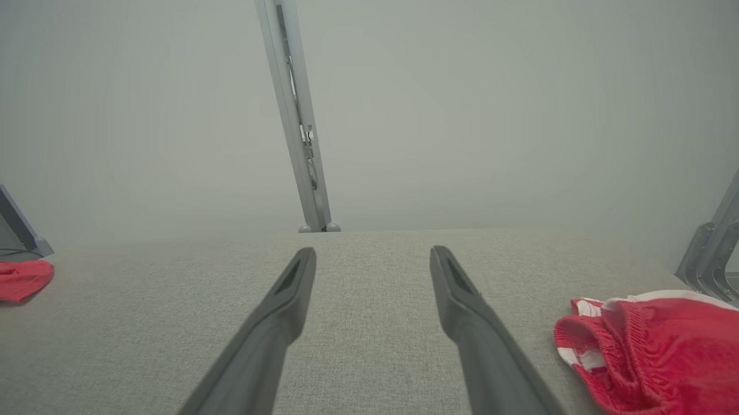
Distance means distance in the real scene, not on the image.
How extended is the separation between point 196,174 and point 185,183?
0.050 meters

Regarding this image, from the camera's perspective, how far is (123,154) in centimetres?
74.2

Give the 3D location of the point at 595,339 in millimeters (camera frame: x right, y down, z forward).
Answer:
(187, 89, 227)

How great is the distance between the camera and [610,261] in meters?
0.355

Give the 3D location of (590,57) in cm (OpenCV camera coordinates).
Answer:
(42.8, -33.6, 52.6)

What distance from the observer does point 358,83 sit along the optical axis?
61.1 cm

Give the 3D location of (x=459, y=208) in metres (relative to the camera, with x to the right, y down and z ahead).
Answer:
(0.231, -0.058, 0.720)

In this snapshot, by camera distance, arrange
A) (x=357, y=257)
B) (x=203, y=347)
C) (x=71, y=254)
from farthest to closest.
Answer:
(x=71, y=254)
(x=357, y=257)
(x=203, y=347)

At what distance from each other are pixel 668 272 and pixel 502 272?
20.7 cm

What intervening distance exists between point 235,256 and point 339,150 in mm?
373

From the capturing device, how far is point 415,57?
0.571m

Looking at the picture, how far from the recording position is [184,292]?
354mm

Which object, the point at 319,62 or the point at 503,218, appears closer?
the point at 319,62

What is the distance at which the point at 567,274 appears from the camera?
336 millimetres

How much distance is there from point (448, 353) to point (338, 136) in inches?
21.94

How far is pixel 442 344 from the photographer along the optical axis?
10.05 inches

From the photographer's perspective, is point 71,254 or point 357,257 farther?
point 71,254

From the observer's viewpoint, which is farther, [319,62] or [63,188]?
[63,188]

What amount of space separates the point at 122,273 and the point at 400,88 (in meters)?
0.600

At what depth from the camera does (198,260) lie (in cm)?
43.0

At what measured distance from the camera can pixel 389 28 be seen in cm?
55.2

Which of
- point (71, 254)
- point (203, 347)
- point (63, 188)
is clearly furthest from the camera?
point (63, 188)

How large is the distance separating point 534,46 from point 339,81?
1.283 ft
